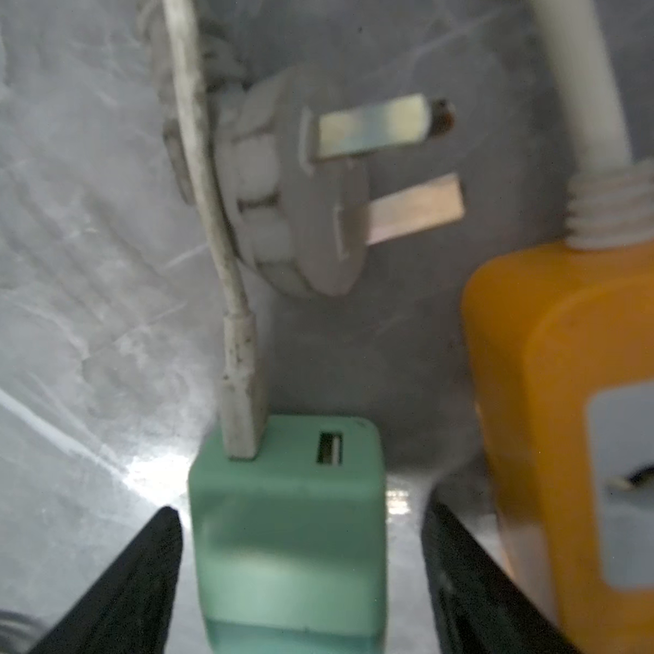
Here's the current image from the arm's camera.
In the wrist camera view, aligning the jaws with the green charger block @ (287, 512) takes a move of 0.0 inches left and 1.0 inches up.
